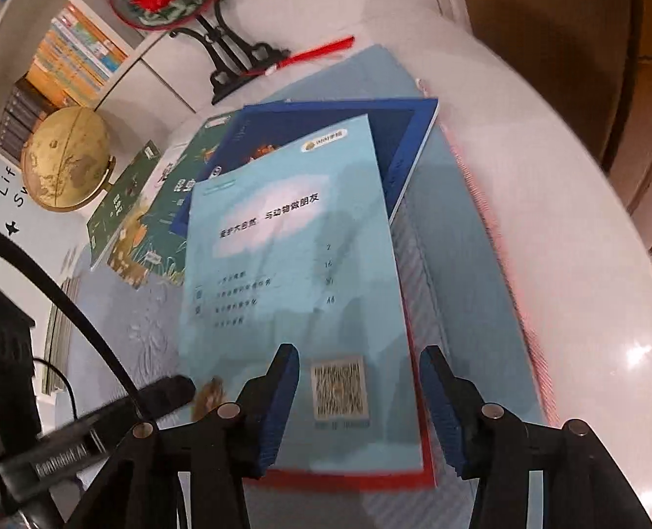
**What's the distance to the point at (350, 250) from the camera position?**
It's about 17.4 centimeters away.

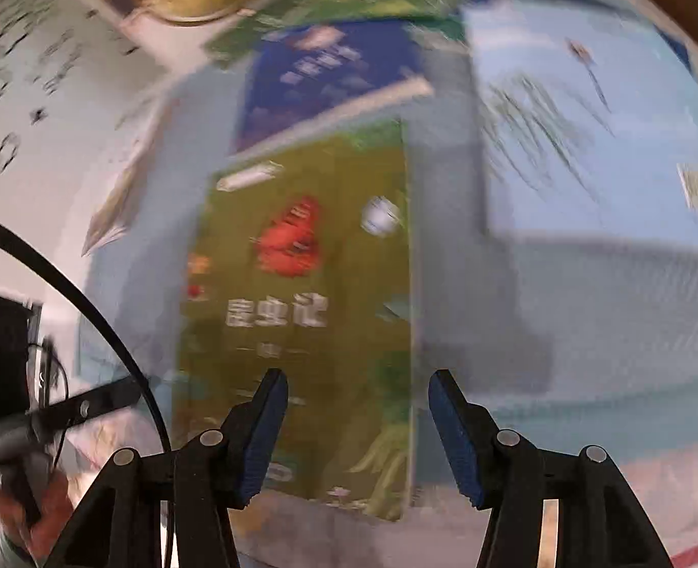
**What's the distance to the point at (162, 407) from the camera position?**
It's about 19.3 centimeters away.

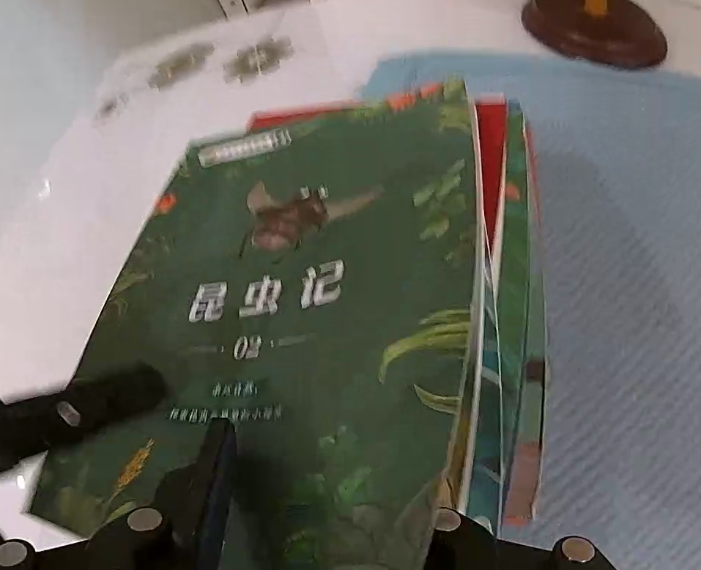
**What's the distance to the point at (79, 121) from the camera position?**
It's about 49.5 centimeters away.

